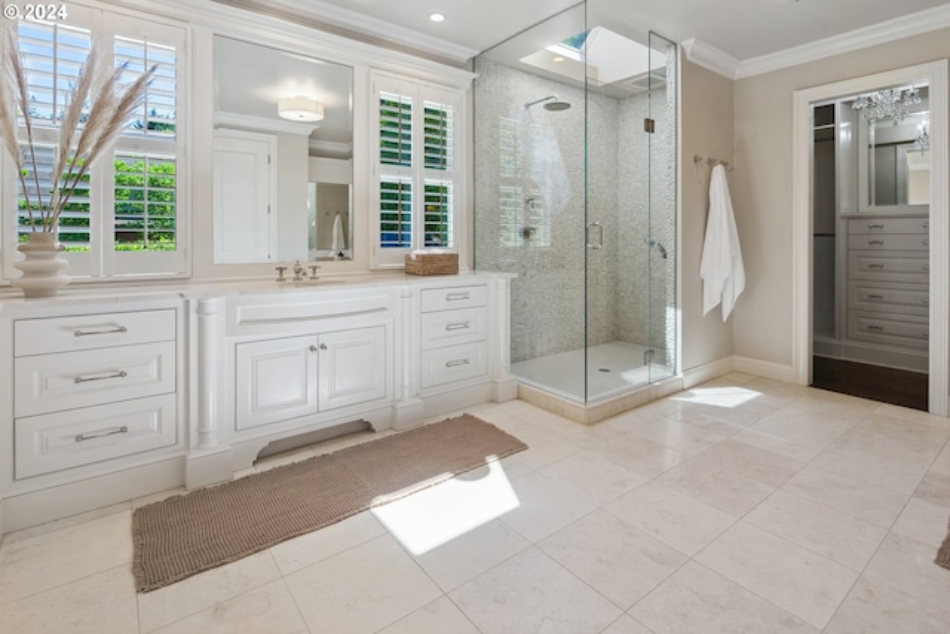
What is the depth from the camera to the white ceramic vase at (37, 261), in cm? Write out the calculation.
Opposite edges: (39, 231), (39, 298)
Physical size across the view ≈ 27.1 cm
Size in the image = 298 − 231 = 67 px
Focal length ≈ 490 px
Distance = focal length × physical size ÷ size in the image = 490 × 27.1 ÷ 67 = 198.2 cm
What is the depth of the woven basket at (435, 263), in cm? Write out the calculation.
Opposite edges: (405, 265), (458, 263)
Physical size across the view ≈ 36.0 cm
Size in the image = √((458 − 405)² + (265 − 263)²) = 53 px
Distance = focal length × physical size ÷ size in the image = 490 × 36.0 ÷ 53 = 332.8 cm
